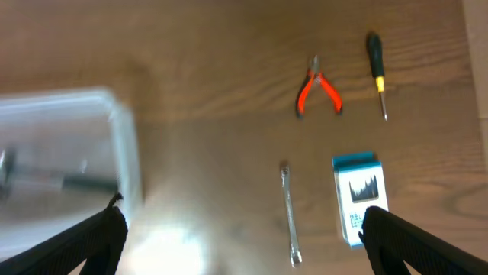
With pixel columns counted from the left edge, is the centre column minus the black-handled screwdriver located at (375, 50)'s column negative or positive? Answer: Negative
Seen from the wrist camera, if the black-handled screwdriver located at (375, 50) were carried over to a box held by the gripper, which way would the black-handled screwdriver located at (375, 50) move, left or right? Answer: Left
